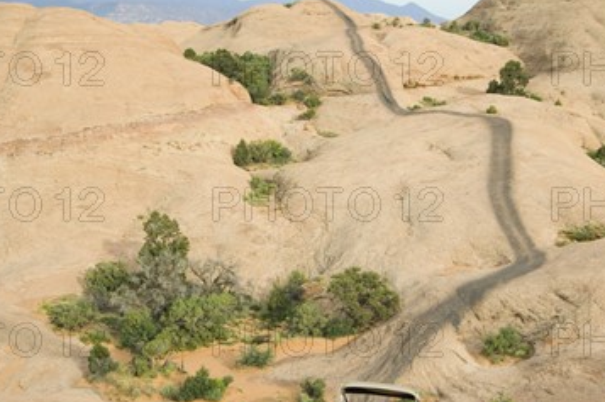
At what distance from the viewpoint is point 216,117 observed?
151ft

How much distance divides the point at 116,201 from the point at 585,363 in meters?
25.4

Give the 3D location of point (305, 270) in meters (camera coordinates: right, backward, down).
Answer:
(0.17, -32.31, 3.17)

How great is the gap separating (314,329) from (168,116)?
21.3m

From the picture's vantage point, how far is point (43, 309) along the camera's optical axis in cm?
2864

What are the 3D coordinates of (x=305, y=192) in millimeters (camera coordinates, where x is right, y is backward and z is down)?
(213, -37243, -425)

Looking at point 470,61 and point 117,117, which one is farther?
point 470,61

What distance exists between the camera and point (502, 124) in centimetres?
4030

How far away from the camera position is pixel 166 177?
3984 cm

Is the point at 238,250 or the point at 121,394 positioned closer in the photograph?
the point at 121,394

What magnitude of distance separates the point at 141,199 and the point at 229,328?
38.9 feet

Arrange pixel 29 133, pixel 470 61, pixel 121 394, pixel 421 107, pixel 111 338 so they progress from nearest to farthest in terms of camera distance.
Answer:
pixel 121 394
pixel 111 338
pixel 29 133
pixel 421 107
pixel 470 61

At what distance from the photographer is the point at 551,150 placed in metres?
37.4

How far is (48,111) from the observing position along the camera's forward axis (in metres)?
42.2

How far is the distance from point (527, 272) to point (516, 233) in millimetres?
4377

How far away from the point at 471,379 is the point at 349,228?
12907mm

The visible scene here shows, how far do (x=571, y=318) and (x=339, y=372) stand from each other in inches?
315

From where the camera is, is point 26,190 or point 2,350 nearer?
point 2,350

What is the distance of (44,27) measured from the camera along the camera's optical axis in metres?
47.5

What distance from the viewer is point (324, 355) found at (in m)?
25.4

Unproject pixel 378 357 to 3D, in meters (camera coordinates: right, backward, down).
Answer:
(2.63, -24.11, 5.40)

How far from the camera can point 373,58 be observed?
5829cm

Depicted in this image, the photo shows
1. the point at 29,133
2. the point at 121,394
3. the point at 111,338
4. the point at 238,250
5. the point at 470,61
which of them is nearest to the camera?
the point at 121,394
